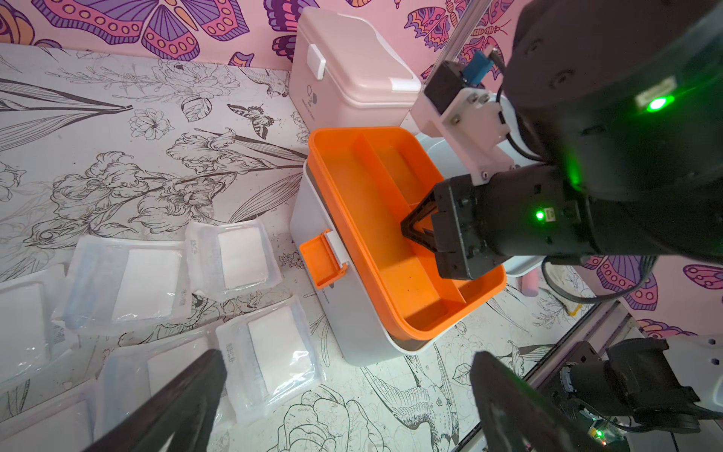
(1) In which direction and by how much should the end effector translate sideways to align with the lid at (367, 69)? Answer in a sentence.
Solution: Centering the tool tip on the lid at (367, 69) calls for a sideways translation of 0.028 m to the right.
(2) The lid at (367, 69): how far above or below the gripper axis, as the wrist camera sees it? Answer in a sentence.
Solution: The up/down offset of the lid at (367, 69) from the tool axis, in the end effector's frame, is 0.107 m up.
(3) Along the tool's pointing axis, how far past the tip is the lid at (367, 69)? Answer in a sentence.
Solution: Moving straight along its axis, the tool tip reaches the level of the lid at (367, 69) after 0.381 m.
